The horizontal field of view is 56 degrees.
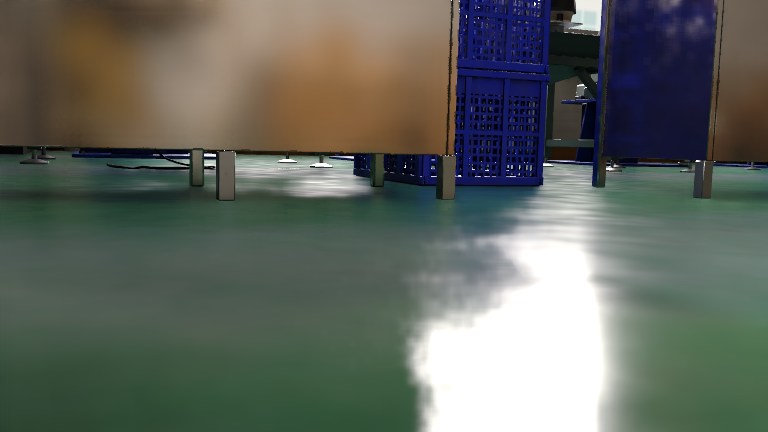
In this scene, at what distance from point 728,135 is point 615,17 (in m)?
0.545

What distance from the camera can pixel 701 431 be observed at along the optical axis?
326mm

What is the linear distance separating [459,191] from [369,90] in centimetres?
50.6

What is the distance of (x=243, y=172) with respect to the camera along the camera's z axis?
2736mm

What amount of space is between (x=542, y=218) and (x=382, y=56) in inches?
20.86

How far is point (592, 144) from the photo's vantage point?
4.217 meters

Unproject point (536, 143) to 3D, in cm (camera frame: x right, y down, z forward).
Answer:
(48.0, -22.8, 229.5)

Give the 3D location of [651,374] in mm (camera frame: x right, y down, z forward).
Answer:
(149, 89, 407)

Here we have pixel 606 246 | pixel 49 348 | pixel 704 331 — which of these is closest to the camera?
pixel 49 348

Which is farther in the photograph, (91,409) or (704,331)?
(704,331)

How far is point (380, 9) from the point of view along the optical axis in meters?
1.553

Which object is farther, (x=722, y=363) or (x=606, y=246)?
(x=606, y=246)

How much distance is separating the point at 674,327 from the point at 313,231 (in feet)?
1.908

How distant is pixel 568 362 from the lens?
1.396ft

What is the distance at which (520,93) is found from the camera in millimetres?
2254

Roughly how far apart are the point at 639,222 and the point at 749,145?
0.939m

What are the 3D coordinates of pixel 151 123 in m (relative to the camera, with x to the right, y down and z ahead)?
(-0.448, -0.178, 1.404)

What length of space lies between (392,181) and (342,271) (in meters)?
1.675

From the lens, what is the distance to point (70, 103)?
53.06 inches

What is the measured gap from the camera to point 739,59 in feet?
6.368

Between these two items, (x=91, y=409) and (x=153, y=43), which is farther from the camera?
(x=153, y=43)

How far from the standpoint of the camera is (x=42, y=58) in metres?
1.323

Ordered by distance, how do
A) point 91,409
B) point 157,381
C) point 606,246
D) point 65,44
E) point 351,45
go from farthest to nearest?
point 351,45
point 65,44
point 606,246
point 157,381
point 91,409
